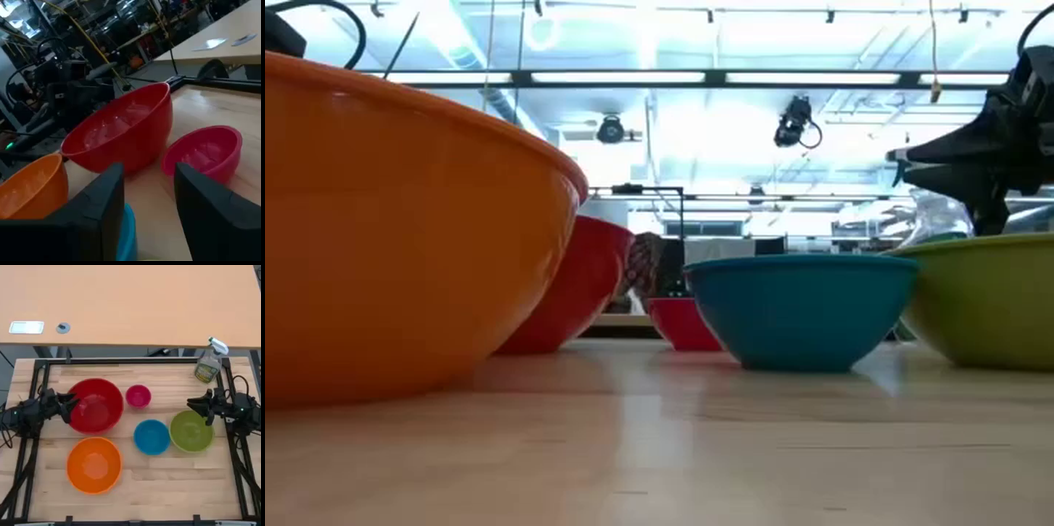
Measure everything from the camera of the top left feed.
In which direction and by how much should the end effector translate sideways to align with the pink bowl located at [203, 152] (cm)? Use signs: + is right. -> 11
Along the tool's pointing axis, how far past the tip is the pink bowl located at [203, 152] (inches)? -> 9
